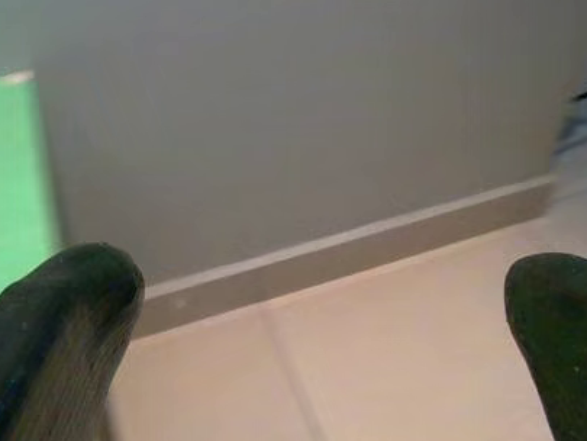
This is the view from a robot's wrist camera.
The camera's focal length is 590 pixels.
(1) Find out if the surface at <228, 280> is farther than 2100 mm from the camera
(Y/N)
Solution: N
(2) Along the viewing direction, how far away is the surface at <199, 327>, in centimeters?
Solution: Maybe 100.3 cm.
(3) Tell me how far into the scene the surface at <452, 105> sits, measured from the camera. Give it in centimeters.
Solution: Around 91.3 cm.
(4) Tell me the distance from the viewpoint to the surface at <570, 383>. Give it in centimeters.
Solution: About 8.5 cm.
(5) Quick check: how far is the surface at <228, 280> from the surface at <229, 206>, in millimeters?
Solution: 155 mm or so.
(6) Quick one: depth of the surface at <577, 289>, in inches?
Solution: I'd estimate 3.3 in.
